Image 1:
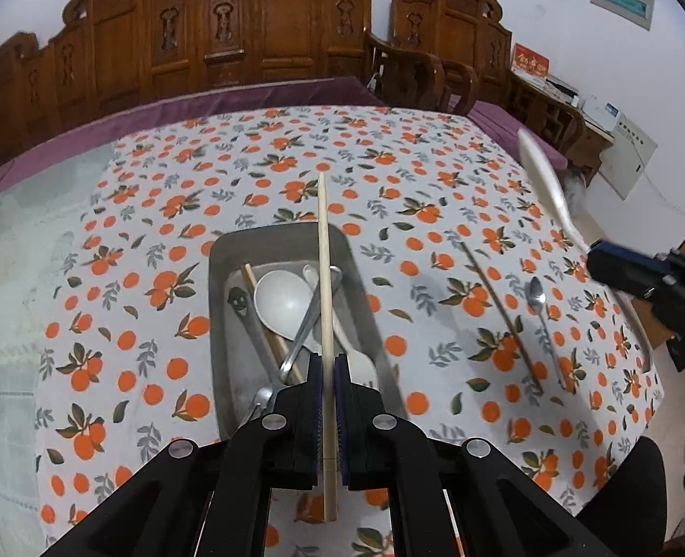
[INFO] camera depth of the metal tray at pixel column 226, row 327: 26 cm
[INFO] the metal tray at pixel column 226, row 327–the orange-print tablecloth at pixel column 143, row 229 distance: 19 cm
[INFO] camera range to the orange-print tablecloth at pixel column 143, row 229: 32 cm
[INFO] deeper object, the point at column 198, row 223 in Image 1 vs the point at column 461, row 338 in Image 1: the point at column 198, row 223 in Image 1
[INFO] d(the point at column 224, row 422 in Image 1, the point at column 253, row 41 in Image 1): 127 cm
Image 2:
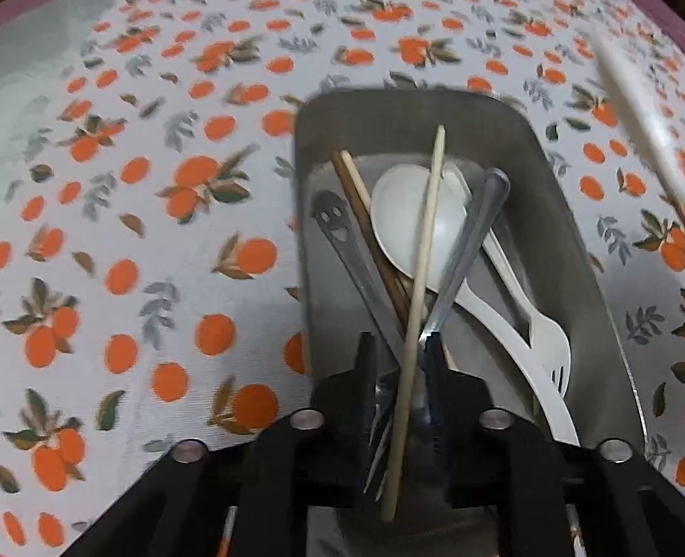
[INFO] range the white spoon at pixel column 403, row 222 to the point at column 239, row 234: 9 cm
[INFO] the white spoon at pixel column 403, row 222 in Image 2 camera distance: 18 cm
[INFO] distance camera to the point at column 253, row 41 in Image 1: 87 cm
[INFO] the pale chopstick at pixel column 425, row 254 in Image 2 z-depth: 18 cm
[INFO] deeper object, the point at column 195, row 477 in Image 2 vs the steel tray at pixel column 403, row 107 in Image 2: the steel tray at pixel column 403, row 107 in Image 2
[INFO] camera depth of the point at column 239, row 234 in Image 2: 21 cm
